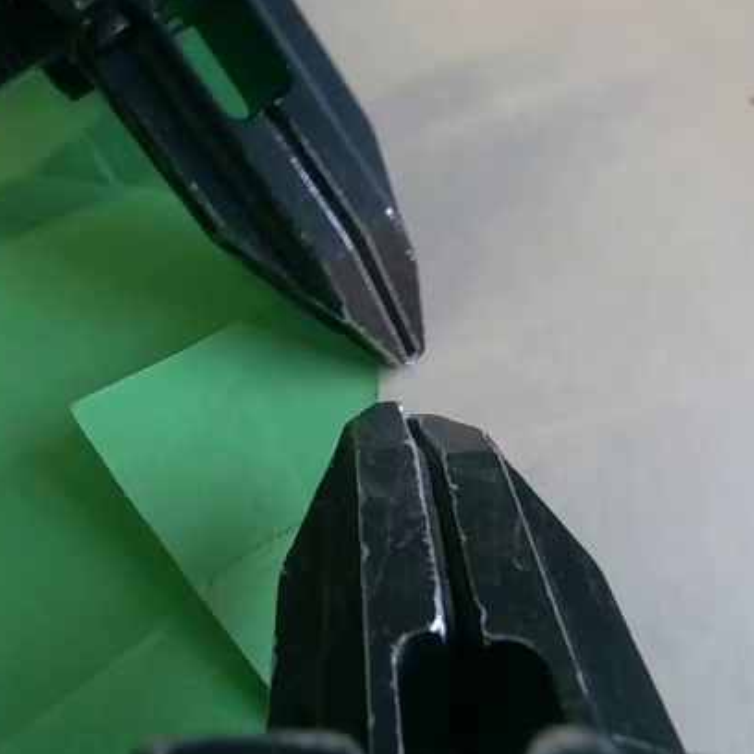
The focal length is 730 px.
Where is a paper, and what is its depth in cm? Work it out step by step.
Position in the image: (222, 464)
Opposite edges: (167, 547), (373, 394)
Apparent span = sqrt((373 - 167)^2 + (547 - 394)^2) = 257 px
Physical span: about 4.4 cm
Depth = focal length * physical span / apparent span = 730 * 4.4 / 257 = 12.5 cm
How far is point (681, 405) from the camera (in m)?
0.14
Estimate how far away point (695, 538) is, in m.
0.13
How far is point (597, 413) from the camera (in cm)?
13.9
